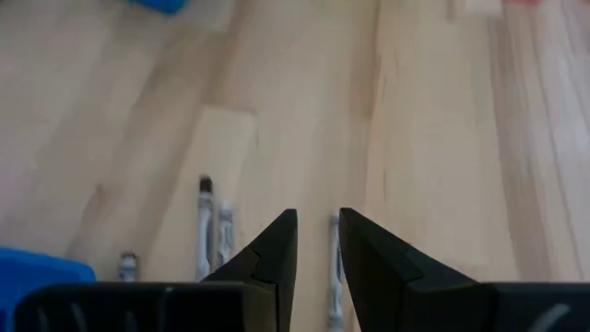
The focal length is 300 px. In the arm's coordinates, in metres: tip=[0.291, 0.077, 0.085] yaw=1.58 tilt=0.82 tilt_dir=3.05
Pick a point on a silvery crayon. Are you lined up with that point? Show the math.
Silvery crayon: pixel (334, 272)
Where the gripper would land if lowered straight down: (293, 259)
Offset right in the image: about 0.026 m
Offset up in the image: about -0.007 m
Image right, in the arm's axes = (cos(yaw), sin(yaw)) = (cos(1.58), sin(1.58)) = (-0.009, 1.000)
Image up, in the arm's axes = (-sin(yaw), cos(yaw)) = (-1.000, -0.009)
Move = offset right * image right + offset up * image up = 0.026 * (-0.009, 1.000) + (-0.007) * (-1.000, -0.009) = (0.007, 0.026) m
Goal = tip + move = (0.291, 0.077) + (0.007, 0.026) = (0.298, 0.103) m
Distance to move = sqrt(0.007^2 + 0.026^2) = 0.027 m
Lined up (within 0.02 m)? 0.027 >= 0.02, so no
